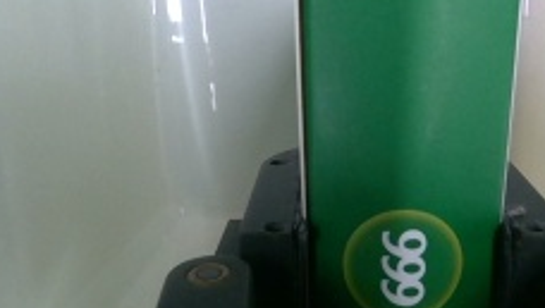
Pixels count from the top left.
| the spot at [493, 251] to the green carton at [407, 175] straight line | 0.02 m |
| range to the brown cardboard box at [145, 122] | Brown cardboard box not visible |
